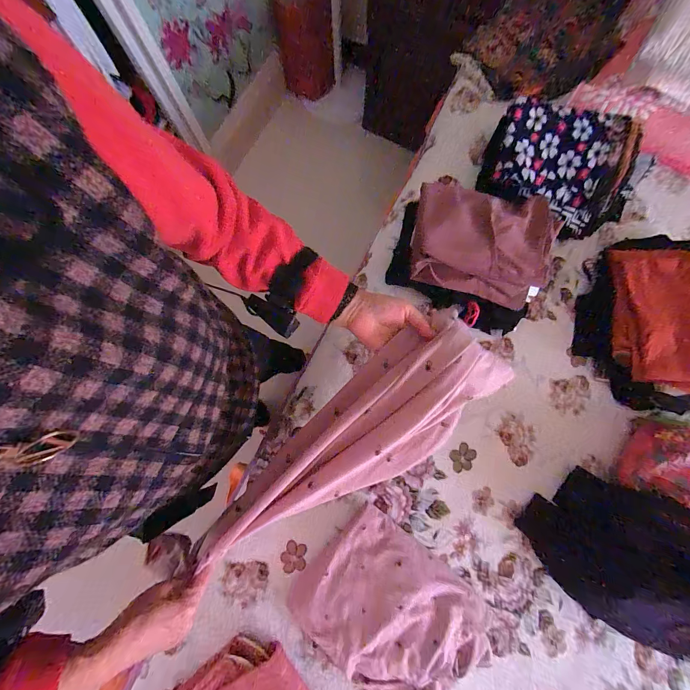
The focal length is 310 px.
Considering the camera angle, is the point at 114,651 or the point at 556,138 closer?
the point at 114,651

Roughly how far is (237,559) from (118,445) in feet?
1.737

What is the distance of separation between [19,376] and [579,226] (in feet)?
3.080

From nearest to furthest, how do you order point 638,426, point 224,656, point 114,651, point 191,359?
point 191,359
point 114,651
point 224,656
point 638,426

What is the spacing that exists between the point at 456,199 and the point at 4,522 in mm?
758

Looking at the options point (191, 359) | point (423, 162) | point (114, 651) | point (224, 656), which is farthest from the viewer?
point (423, 162)

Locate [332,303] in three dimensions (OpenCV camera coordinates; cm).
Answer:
(-1.6, -5.3, 39.2)

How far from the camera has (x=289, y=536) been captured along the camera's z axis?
61.9 cm

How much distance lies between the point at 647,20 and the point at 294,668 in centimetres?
155.9

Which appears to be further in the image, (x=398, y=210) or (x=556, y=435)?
(x=398, y=210)

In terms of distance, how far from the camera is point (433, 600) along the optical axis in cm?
56.4

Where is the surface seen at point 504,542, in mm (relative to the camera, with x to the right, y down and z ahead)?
(321, 396, 618)

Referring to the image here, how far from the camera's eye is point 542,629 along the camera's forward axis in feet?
1.927

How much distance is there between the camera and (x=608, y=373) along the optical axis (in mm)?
671

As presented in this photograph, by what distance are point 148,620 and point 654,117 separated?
1.303 metres

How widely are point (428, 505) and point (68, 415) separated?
62.6 cm

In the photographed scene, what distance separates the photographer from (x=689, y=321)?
585 millimetres

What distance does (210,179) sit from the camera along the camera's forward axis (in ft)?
1.008

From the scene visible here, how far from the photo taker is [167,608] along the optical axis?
0.337 meters

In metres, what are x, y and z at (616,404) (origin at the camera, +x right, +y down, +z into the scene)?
(0.588, 0.129, 0.667)

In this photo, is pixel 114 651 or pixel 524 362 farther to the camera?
pixel 524 362

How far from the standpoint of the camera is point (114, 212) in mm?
174

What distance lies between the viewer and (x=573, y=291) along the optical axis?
715mm
